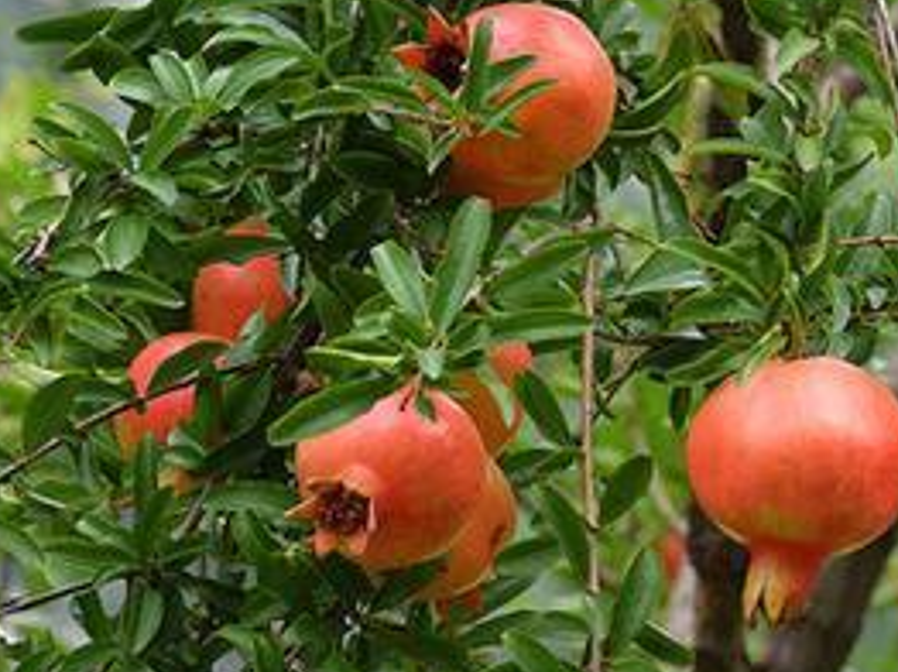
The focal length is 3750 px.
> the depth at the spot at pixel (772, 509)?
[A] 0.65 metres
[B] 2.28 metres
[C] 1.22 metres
C
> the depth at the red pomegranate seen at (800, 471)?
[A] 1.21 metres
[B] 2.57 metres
A
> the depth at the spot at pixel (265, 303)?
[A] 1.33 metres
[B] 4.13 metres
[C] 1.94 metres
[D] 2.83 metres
A
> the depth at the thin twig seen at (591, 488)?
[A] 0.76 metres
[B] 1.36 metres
B
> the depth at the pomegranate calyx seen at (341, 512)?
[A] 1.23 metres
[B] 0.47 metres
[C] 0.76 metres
A
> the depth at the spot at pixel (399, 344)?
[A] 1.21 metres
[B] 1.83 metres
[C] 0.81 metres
A
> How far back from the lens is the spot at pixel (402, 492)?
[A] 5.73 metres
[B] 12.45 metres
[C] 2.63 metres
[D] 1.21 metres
D
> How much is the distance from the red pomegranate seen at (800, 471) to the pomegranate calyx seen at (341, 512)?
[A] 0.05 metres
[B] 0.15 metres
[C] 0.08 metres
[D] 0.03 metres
B
